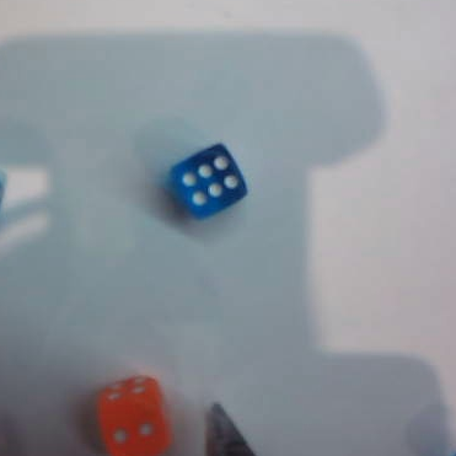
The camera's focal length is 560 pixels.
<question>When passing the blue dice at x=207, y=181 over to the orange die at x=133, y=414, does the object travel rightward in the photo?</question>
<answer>no</answer>
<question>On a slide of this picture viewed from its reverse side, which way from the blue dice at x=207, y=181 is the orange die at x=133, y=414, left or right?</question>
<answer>right</answer>
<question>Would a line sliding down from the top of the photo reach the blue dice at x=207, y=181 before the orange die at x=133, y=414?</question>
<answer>yes</answer>
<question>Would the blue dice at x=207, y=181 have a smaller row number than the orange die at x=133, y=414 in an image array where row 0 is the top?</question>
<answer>yes</answer>
